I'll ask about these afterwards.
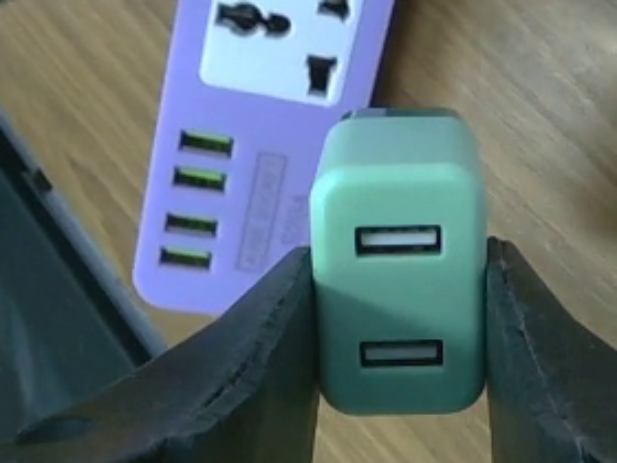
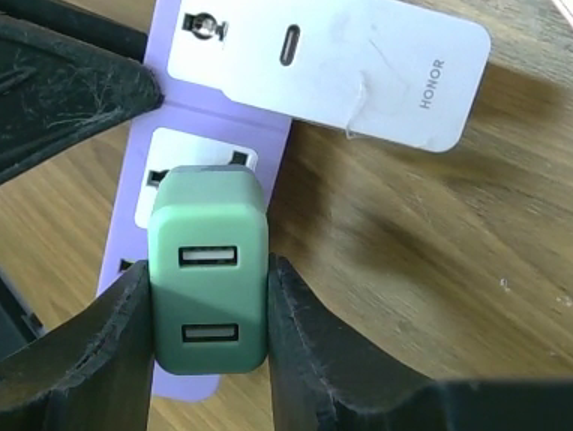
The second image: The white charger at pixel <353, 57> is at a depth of 137mm.
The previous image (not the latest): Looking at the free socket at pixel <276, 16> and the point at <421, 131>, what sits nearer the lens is the point at <421, 131>.
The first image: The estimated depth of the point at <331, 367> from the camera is 95mm.
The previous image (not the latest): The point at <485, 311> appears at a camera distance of 130mm.
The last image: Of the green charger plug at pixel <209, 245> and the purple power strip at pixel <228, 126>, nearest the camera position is the green charger plug.
